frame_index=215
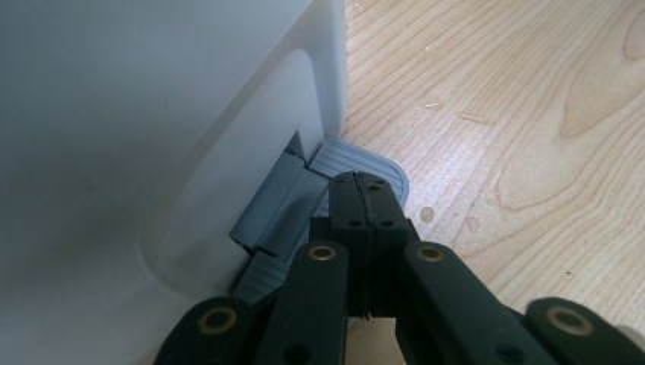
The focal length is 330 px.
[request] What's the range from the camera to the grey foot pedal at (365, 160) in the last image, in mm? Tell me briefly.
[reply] 119 millimetres from the camera.
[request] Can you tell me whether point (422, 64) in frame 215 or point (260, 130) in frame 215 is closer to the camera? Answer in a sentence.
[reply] Point (260, 130) in frame 215 is nearer the lens.
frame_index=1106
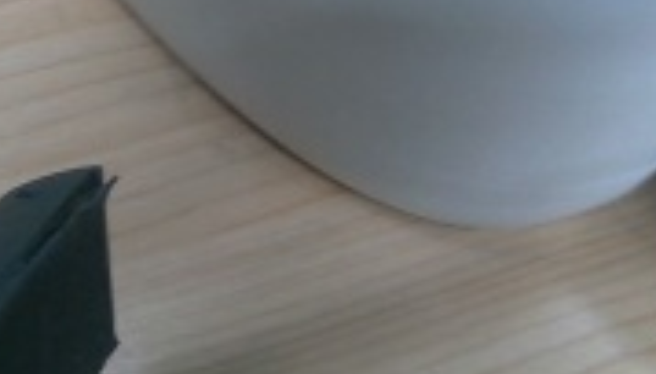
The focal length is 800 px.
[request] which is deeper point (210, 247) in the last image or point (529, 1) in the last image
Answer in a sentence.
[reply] The more distant is point (210, 247) in the last image.
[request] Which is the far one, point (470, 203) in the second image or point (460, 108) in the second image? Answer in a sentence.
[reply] I'd go with point (470, 203) in the second image.
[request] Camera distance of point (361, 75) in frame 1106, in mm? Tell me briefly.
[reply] Approximately 121 millimetres.
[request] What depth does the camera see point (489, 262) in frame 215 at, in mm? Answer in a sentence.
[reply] The camera is 113 millimetres from point (489, 262) in frame 215.
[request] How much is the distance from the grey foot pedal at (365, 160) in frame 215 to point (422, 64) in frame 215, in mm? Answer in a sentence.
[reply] I get 71 millimetres.
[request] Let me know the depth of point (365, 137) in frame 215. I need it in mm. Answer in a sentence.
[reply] I'd say 142 millimetres.
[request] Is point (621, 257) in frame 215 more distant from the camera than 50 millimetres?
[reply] yep
